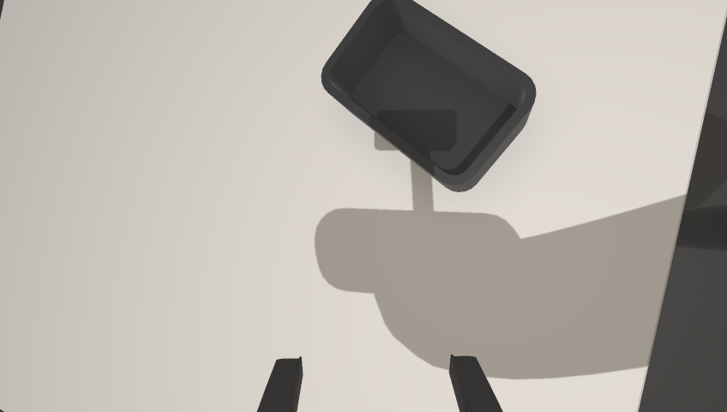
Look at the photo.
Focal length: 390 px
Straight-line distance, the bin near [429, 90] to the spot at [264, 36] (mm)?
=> 190 millimeters
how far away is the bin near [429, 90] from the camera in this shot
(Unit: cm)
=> I'd estimate 35.9 centimeters.
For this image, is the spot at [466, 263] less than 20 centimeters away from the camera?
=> No.
